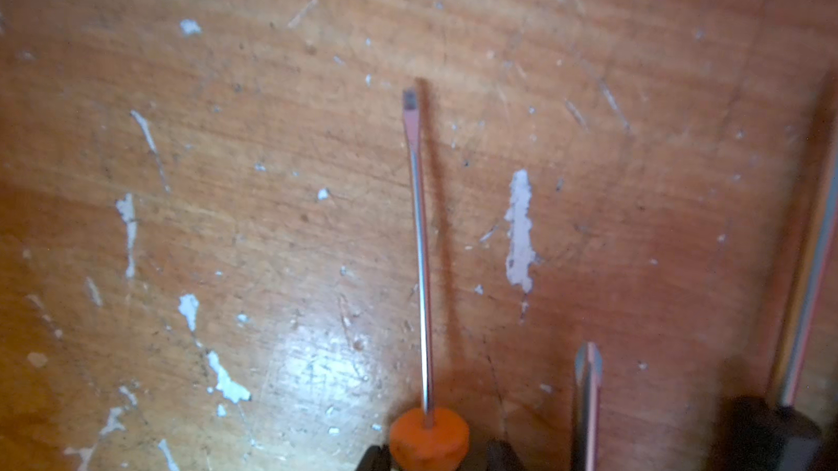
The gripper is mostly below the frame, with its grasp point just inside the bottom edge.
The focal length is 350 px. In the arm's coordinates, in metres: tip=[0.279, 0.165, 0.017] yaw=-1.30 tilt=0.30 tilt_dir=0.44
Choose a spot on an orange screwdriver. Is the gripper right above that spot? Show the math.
Orange screwdriver: at (427, 445)
Going straight down, the gripper lands at: (441, 466)
Gap right in the picture ≈ -0.003 m
Gap up in the picture ≈ 0.012 m
Picture right, in the arm's axes = (cos(yaw), sin(yaw)) = (cos(-1.30), sin(-1.30)) = (0.267, -0.964)
Picture up, in the arm's axes = (-sin(yaw), cos(yaw)) = (0.964, 0.267)
Move = gap right × picture right + gap up × picture up = -0.003 × (0.267, -0.964) + 0.012 × (0.964, 0.267) = (0.011, 0.006) m
Goal = tip + move = (0.279, 0.165) + (0.011, 0.006) = (0.290, 0.171) m
Distance to move = √(0.011² + 0.006²) = 0.013 m
Lined up (within 0.02 m)? 0.013 < 0.02, so yes
